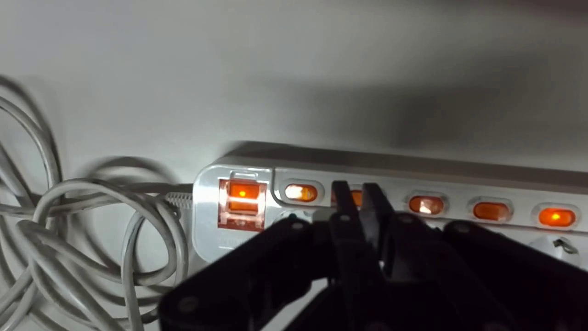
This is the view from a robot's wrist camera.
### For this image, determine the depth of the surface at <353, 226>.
The surface at <353, 226> sits about 4.8 inches away.

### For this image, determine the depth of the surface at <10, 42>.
The surface at <10, 42> sits about 9.9 inches away.

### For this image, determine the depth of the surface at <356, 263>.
The surface at <356, 263> sits about 3.7 inches away.

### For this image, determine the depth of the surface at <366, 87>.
The surface at <366, 87> sits about 9.4 inches away.

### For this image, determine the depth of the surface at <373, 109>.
The surface at <373, 109> sits about 9.5 inches away.

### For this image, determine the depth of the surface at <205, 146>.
The surface at <205, 146> sits about 10.1 inches away.

